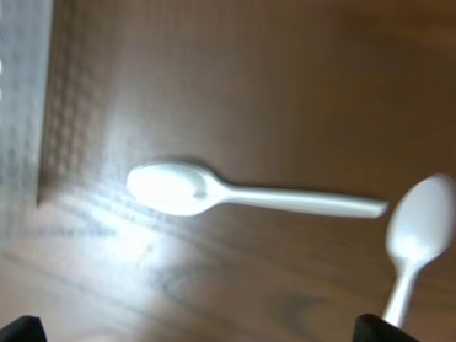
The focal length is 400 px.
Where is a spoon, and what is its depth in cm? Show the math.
Position in the image: (420, 229)
Edge pixels: (387, 234), (434, 257)
Apparent size = √((434 − 387)² + (257 − 234)²) = 52 px
Physical size ≈ 3.7 cm
Depth = focal length × physical size / apparent size = 400 × 3.7 / 52 = 28.5 cm
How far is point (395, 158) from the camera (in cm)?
24.4
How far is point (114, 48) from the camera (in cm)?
24.1
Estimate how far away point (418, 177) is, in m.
0.247
